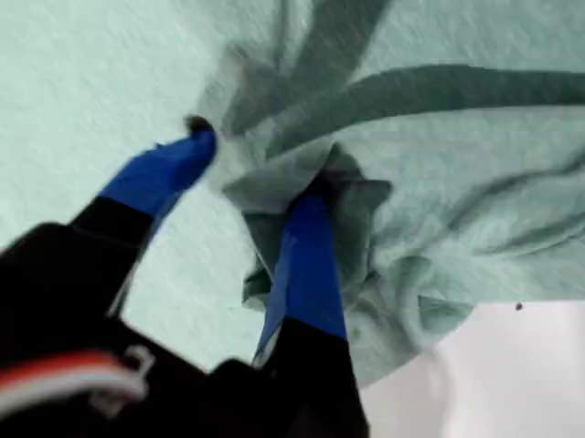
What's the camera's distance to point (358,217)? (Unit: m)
The camera is 0.141 m from point (358,217).
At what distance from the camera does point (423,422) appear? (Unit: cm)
Its depth is about 22.0 cm.
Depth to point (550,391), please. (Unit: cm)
Roughly 18.6 cm.
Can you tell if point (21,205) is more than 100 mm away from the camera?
Yes.
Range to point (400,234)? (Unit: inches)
I'd say 5.7 in.
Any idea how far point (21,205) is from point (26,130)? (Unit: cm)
Around 4.7 cm.
